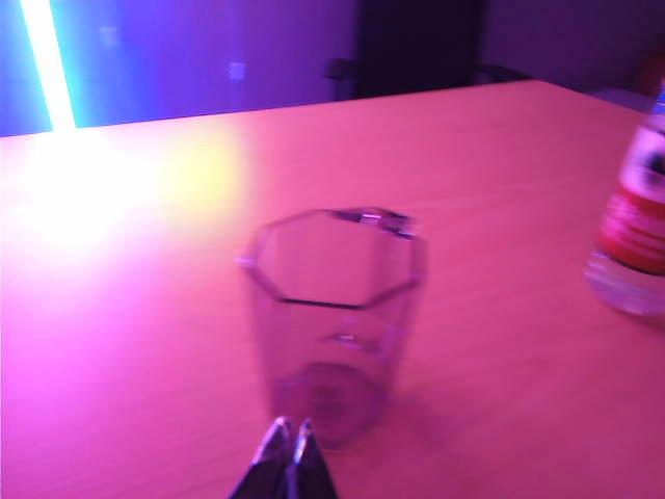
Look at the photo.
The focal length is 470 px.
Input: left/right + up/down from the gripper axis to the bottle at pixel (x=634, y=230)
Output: 204 millimeters to the right and 63 millimeters down
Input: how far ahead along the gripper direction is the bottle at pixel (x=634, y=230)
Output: 222 millimeters
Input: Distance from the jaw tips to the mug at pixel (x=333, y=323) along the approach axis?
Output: 85 millimeters
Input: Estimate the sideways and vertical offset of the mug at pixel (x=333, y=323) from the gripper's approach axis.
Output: 5 millimeters to the right and 37 millimeters down
